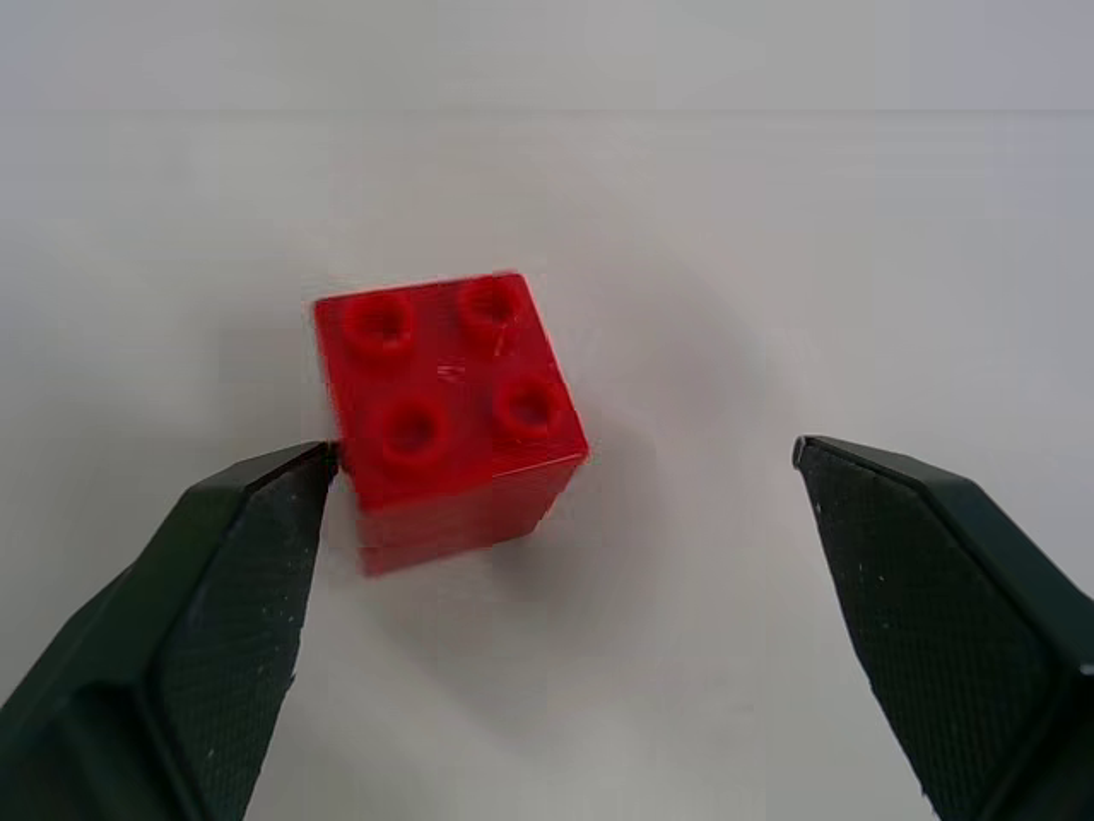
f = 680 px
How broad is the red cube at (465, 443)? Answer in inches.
Maybe 1.3 inches.

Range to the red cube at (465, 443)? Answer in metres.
The red cube at (465, 443) sits about 0.095 metres away.

